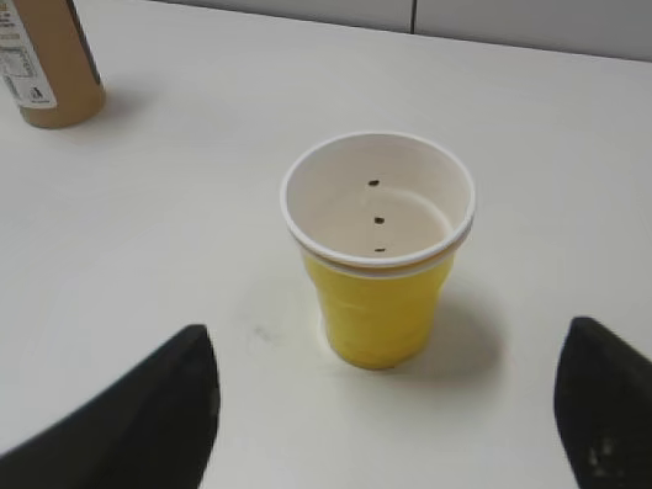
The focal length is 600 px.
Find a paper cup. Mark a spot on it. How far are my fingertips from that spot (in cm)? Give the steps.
Where the fingertips would meet: pixel (391, 374), depth: about 12.1 cm
Paper cup: pixel (378, 205), depth: about 25.8 cm
Ahead = object depth - fingertip depth = 25.8 - 12.1 = 13.7 cm
Right of the fingertips: about -0.6 cm
Down from the fingertips: about -4.4 cm
Distance = sqrt(ahead^2 + right^2 + down^2) = sqrt(13.7^2 + (-0.6)^2 + (-4.4)^2) = 14.4 cm
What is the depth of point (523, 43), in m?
0.463
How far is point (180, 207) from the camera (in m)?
0.329
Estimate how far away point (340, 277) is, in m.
0.207
